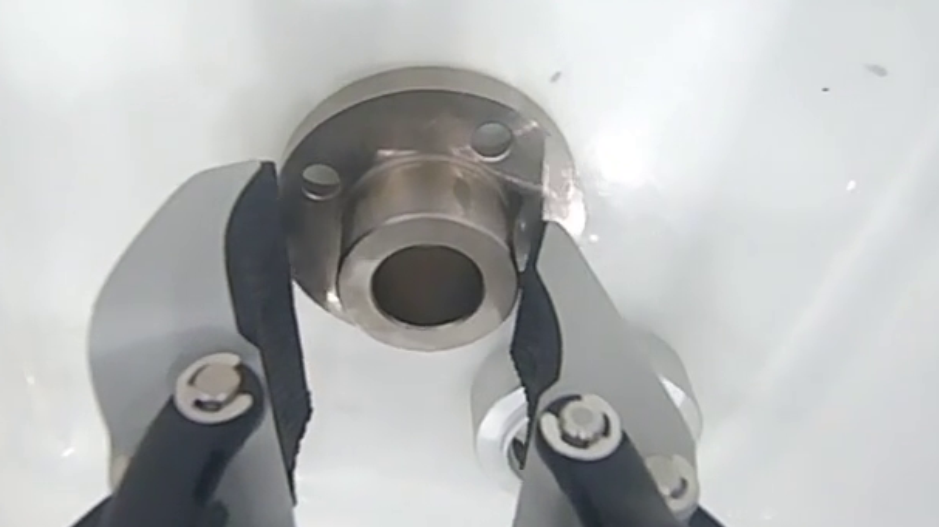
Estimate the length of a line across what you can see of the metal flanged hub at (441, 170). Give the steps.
True size ≈ 4.8 cm
Opposite edges: (333, 312), (506, 86)
Apparent size = √((506 − 333)² + (312 − 86)²) = 285 px
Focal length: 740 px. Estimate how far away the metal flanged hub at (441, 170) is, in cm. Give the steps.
Distance from the camera = focal length × true size ÷ apparent size = 740 × 4.8 ÷ 285 = 12.5 cm
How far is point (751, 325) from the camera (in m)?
0.158
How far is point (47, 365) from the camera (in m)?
0.171
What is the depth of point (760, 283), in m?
0.151
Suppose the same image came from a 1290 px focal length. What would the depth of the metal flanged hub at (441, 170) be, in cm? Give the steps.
Distance from the camera = focal length × true size ÷ apparent size = 1290 × 4.8 ÷ 285 = 21.7 cm
